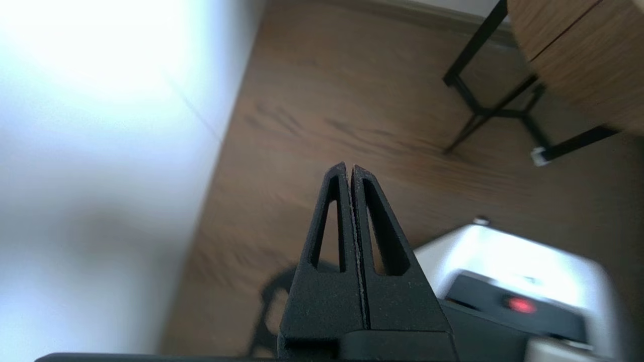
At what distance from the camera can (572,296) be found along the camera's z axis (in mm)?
595

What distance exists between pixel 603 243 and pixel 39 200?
130.7 centimetres

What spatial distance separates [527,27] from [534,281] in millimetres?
442

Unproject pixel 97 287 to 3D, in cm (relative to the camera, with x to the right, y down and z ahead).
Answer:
(-38.4, 17.6, 55.2)

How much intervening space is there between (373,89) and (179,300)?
2.775 ft

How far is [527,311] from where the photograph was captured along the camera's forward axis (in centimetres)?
59.3

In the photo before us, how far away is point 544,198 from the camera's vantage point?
978 millimetres

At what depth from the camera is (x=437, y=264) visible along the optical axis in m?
0.625

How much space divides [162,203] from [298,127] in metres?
0.452

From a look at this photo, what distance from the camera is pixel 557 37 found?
16.76 inches

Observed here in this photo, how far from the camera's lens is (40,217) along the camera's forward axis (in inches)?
15.74

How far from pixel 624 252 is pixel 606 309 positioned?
49.4 cm

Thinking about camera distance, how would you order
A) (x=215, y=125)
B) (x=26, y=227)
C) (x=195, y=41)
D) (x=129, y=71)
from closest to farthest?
(x=26, y=227), (x=129, y=71), (x=195, y=41), (x=215, y=125)

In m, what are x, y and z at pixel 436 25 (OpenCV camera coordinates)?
(0.378, -0.526, 1.063)

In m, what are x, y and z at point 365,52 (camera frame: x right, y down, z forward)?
(0.140, -0.428, 1.044)

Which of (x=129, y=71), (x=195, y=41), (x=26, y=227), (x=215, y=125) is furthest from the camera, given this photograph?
(x=215, y=125)

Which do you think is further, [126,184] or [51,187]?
[126,184]

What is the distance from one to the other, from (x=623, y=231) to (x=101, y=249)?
4.357 ft

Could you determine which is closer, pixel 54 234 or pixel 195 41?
pixel 54 234

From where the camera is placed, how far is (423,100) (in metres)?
1.021

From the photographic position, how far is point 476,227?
64.4 centimetres

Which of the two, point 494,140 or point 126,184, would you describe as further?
point 494,140

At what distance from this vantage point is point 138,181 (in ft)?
1.951
